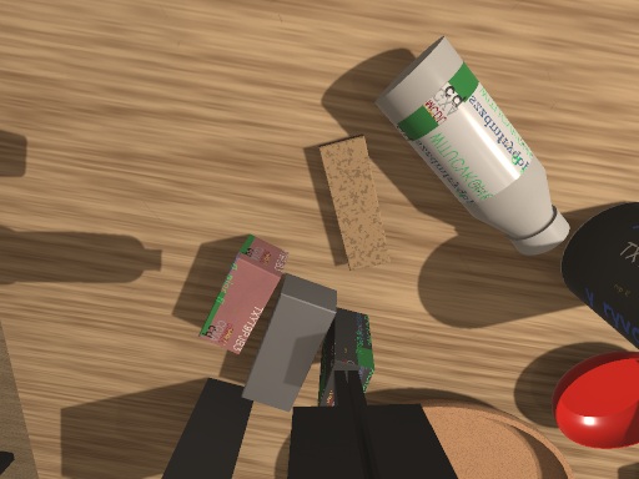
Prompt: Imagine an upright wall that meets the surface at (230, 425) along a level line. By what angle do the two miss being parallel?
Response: about 0 deg

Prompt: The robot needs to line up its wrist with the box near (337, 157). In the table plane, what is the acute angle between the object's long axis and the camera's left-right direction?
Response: about 75 deg

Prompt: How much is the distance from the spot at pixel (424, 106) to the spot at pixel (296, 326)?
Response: about 16 cm

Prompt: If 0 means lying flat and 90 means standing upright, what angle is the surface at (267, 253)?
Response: about 90 deg

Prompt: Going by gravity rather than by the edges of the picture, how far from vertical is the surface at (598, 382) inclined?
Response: about 90 deg

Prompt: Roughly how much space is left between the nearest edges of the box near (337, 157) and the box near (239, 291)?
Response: about 4 cm

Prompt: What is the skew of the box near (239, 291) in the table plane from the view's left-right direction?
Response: about 63 deg

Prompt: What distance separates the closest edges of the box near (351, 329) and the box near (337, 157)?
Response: about 4 cm

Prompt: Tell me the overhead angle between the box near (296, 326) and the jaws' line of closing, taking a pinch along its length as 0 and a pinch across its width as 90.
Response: about 69 deg

